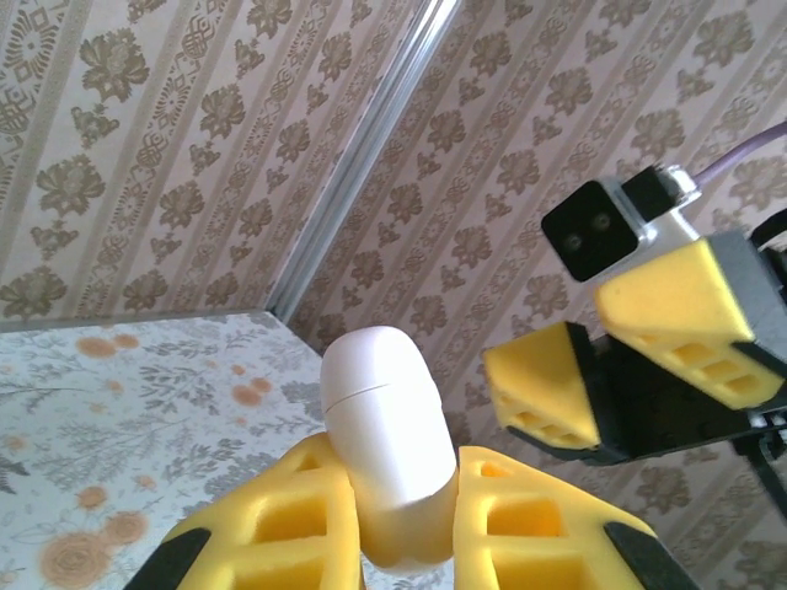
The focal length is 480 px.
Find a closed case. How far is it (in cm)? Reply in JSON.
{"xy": [387, 430], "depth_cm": 7.5}
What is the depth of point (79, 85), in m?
0.457
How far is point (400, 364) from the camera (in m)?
0.081
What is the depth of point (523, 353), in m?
0.199
